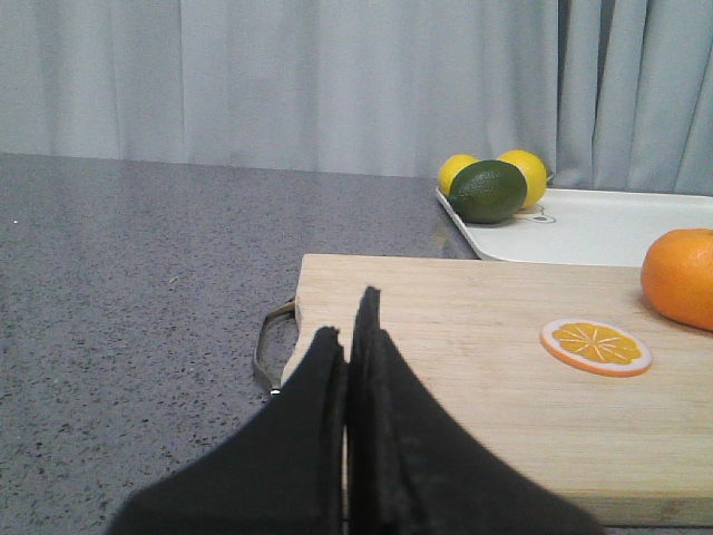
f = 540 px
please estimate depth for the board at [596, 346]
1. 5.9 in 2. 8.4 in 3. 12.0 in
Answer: 3.
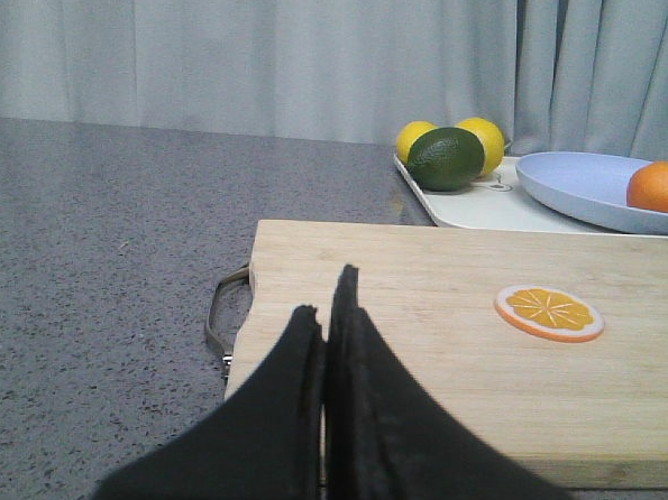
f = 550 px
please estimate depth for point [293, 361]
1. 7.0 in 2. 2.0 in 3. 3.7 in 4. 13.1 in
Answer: 3.
